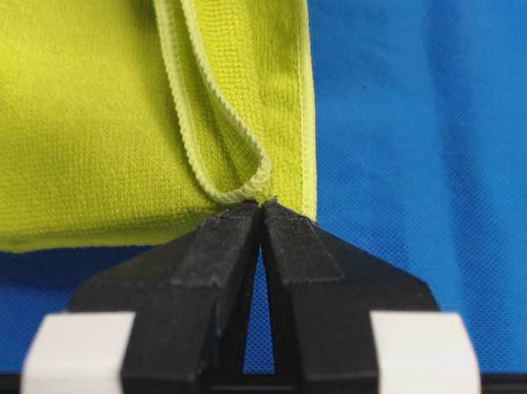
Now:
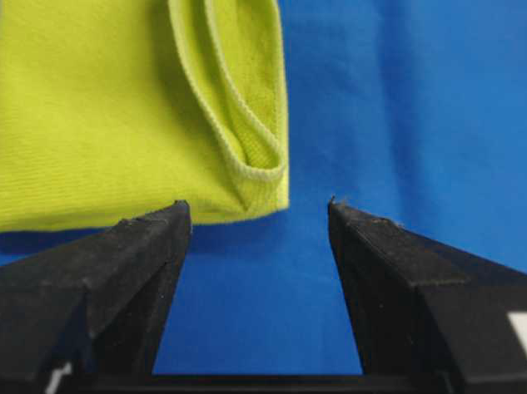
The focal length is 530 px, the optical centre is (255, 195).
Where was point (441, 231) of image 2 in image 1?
[514, 257]
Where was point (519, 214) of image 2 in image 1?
out of view
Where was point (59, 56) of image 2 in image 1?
[28, 26]
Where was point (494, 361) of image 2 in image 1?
on the gripper
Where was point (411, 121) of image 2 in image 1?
[476, 114]
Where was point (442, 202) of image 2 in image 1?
[515, 219]
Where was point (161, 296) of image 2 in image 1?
on the gripper
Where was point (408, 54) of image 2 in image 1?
[471, 29]
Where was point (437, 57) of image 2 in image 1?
[508, 34]
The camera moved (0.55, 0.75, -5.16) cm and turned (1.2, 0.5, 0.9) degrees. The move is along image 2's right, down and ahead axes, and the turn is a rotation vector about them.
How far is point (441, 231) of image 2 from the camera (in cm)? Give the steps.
Match in image 1: (514, 257)
Lens distortion: small
With the camera's turn undone = (514, 257) rotated by (-1.2, -0.5, -0.9) degrees = (510, 264)
Disparity in x = 510 − 441 = 69 px
Pixels from centre = 510 − 255 = 255 px
Depth = (focal length × move right − pixels from centre × move ahead) / disparity = (530 × 0.55 − 255 × (-5.16)) / 69 = (291.5 − (-1315.8)) / 69 = 1607.3 / 69 = 23.3 cm
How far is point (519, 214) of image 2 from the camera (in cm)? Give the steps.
Match in image 1: out of view, so can't triangulate
Depth by eye ≈ 22.9 cm
